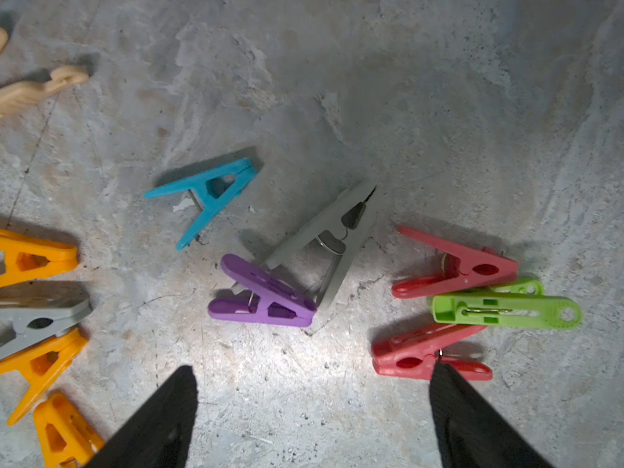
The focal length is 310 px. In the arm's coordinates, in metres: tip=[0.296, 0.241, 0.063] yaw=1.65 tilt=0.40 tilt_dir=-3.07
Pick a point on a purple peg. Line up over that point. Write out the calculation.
Purple peg: pixel (270, 303)
Spot straight below the gripper: (304, 318)
Error right in the picture ≈ -0.015 m
Error up in the picture ≈ 0.007 m
Picture right, in the arm's axes = (cos(yaw), sin(yaw)) = (cos(1.65), sin(1.65)) = (-0.079, 0.997)
Picture up, in the arm's axes = (-sin(yaw), cos(yaw)) = (-0.997, -0.079)
Move = error right · picture right + error up · picture up = -0.015 · (-0.079, 0.997) + 0.007 · (-0.997, -0.079) = (-0.006, -0.016) m
New position = tip + move = (0.296, 0.241) + (-0.006, -0.016) = (0.290, 0.225) m
Length of the move = √((-0.006)² + (-0.016)²) = 0.017 m
Lined up to begin with (within 0.02 m)? 0.017 < 0.02, so yes
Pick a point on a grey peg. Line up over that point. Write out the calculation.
Grey peg: pixel (42, 317)
Spot straight below the gripper: (304, 318)
Error right in the picture ≈ -0.116 m
Error up in the picture ≈ 0.001 m
Picture right, in the arm's axes = (cos(yaw), sin(yaw)) = (cos(1.65), sin(1.65)) = (-0.079, 0.997)
Picture up, in the arm's axes = (-sin(yaw), cos(yaw)) = (-0.997, -0.079)
Move = error right · picture right + error up · picture up = -0.116 · (-0.079, 0.997) + 0.001 · (-0.997, -0.079) = (0.008, -0.116) m
New position = tip + move = (0.296, 0.241) + (0.008, -0.116) = (0.304, 0.125) m
Length of the move = √(0.008² + (-0.116)²) = 0.116 m
Lined up to begin with (within 0.02 m)? 0.116 ≥ 0.02, so no
